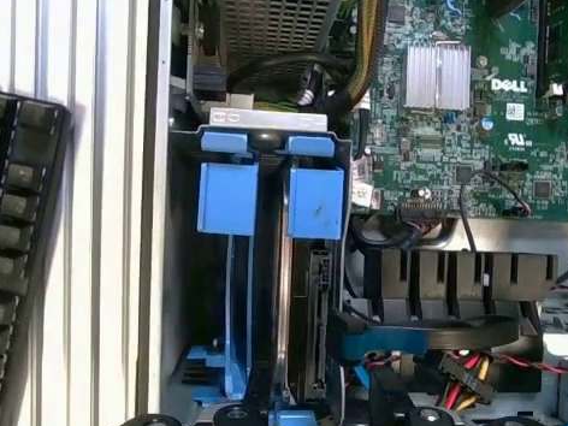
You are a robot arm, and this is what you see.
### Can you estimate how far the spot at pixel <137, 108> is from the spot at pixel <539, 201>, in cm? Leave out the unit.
29.2

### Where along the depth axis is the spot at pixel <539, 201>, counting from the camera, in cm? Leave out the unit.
33.4

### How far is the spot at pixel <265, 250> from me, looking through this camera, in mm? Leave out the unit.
214

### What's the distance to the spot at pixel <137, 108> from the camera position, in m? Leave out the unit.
0.336

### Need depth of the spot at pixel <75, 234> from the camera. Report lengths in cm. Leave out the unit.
33.2

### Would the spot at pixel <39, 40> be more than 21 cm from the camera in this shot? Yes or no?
yes

